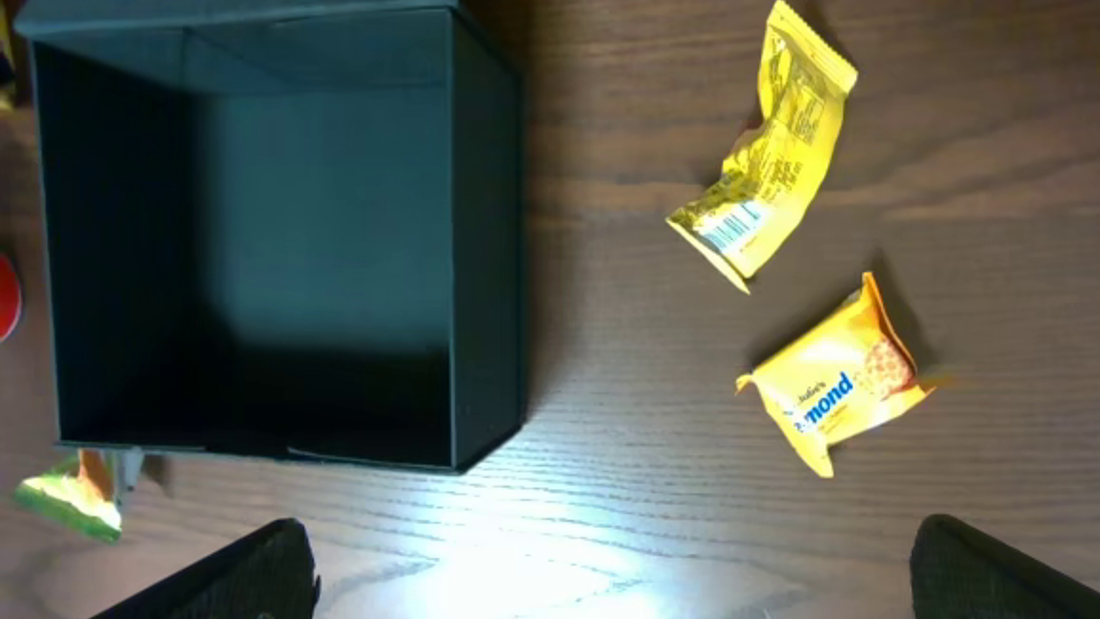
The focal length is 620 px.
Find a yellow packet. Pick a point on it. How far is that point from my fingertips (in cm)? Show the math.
Where the fingertips would meet: pixel (601, 565), depth ~ 9.5 cm
Yellow packet: pixel (737, 223), depth ~ 25.8 cm
Forward = object depth - fingertip depth = 25.8 - 9.5 = 16.3 cm
Right of the fingertips ~ 5.6 cm
Down from the fingertips ~ -8.2 cm
Total distance = sqrt(forward**2 + right**2 + down**2) = sqrt(16.3**2 + 5.6**2 + (-8.2)**2) = 19.1 cm
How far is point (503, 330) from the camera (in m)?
0.290
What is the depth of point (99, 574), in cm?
38.1
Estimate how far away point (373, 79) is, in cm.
30.7
